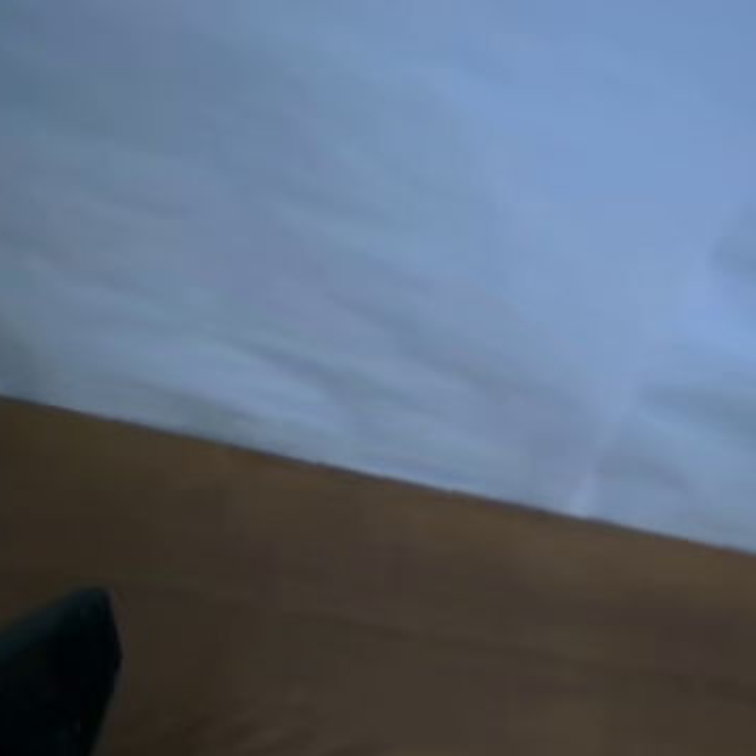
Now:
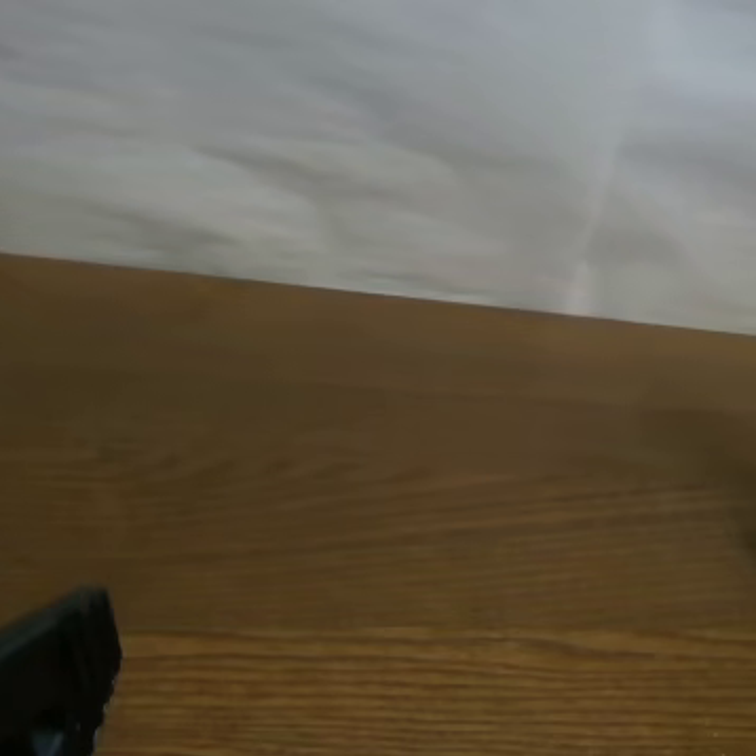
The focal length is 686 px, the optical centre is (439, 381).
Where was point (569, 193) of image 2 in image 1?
[581, 418]
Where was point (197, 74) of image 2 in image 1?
[238, 290]
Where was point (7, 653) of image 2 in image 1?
on the gripper
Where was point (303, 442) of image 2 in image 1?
[272, 697]
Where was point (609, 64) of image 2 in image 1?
[634, 321]
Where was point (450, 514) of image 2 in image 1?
out of view
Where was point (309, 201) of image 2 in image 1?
[331, 397]
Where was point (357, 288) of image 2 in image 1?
[369, 468]
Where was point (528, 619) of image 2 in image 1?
out of view
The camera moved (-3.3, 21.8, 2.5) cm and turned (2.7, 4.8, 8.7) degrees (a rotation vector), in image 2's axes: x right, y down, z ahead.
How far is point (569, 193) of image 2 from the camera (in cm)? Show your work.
In image 1: (581, 418)
Lens distortion: small
Without the rotation = (581, 418) rotated by (-2.7, -4.8, -8.7) degrees = (529, 432)
Shift in y = 432 - 193 = 239 px
Pixels from centre = 432 - 381 = 51 px
Depth = (focal length · move down - pixels from centre · move ahead) / shift = (686 · 21.8 - 51 · 2.5) / 239 = (14954.8 - 127.5) / 239 = 14827.3 / 239 = 62.0 cm
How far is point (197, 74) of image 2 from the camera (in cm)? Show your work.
In image 1: (238, 290)
Lens distortion: small
Without the rotation = (238, 290) rotated by (-2.7, -4.8, -8.7) degrees = (166, 357)
Shift in y = 357 - 74 = 283 px
Pixels from centre = 357 - 381 = -24 px
Depth = (focal length · move down - pixels from centre · move ahead) / shift = (686 · 21.8 - (-24) · 2.5) / 283 = (14954.8 - (-60)) / 283 = 15014.8 / 283 = 53.1 cm
